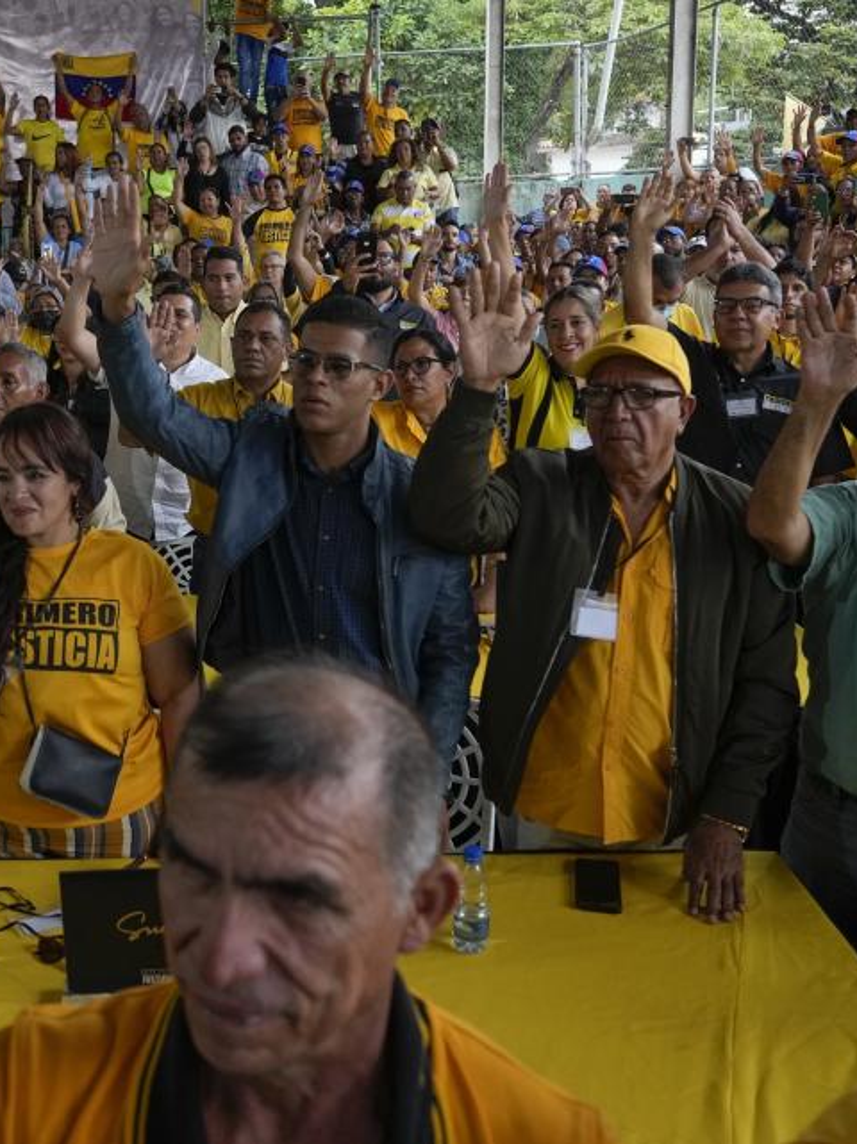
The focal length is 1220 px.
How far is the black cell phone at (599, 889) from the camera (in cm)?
235.2
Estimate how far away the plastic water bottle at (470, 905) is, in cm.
218.0
